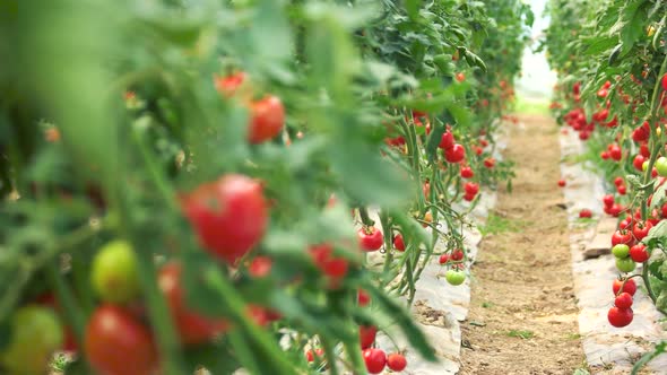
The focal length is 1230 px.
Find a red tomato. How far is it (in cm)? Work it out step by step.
Position in the image: (227, 216)
Edges: (216, 181), (242, 255)
Apparent size = sqrt((242 - 216)**2 + (255 - 181)**2) = 78 px
Physical size ~ 6.1 cm
Distance = focal length * physical size / apparent size = 1230 * 6.1 / 78 = 96.2 cm
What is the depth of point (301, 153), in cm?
101.6
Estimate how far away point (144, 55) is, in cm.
98.5
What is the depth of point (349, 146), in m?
0.94
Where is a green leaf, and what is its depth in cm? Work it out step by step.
Position in the image: (369, 174)
Edges: (335, 144), (404, 201)
Apparent size = sqrt((404 - 335)**2 + (201 - 144)**2) = 89 px
Physical size ~ 6.8 cm
Distance = focal length * physical size / apparent size = 1230 * 6.8 / 89 = 94.0 cm
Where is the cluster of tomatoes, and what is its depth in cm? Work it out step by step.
Position in the image: (622, 303)
Edges: (618, 326), (625, 279)
Apparent size = sqrt((625 - 618)**2 + (326 - 279)**2) = 48 px
Physical size ~ 13.3 cm
Distance = focal length * physical size / apparent size = 1230 * 13.3 / 48 = 340.8 cm
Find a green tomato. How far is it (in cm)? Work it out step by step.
Position in the image: (115, 272)
Edges: (114, 241), (117, 303)
Apparent size = sqrt((117 - 114)**2 + (303 - 241)**2) = 62 px
Physical size ~ 4.9 cm
Distance = focal length * physical size / apparent size = 1230 * 4.9 / 62 = 97.2 cm
